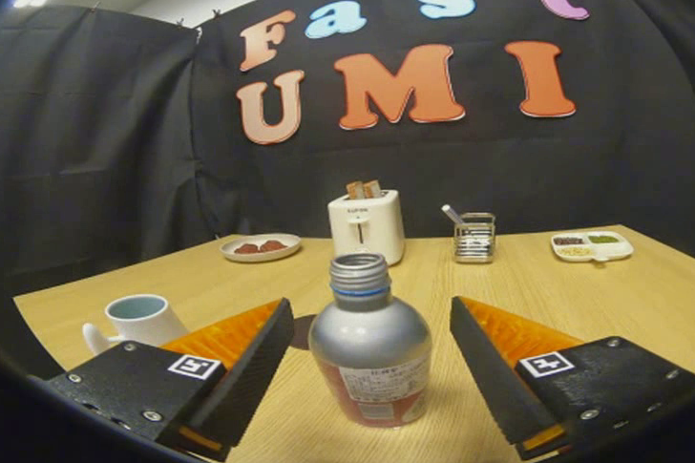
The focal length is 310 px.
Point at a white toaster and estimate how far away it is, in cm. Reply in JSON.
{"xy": [366, 220], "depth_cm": 62.6}
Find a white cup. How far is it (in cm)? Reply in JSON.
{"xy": [145, 320], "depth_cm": 22.1}
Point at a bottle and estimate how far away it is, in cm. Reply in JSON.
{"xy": [369, 334], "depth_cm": 15.1}
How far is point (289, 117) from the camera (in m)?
1.024
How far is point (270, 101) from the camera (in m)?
1.043
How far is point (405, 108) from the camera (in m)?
0.880
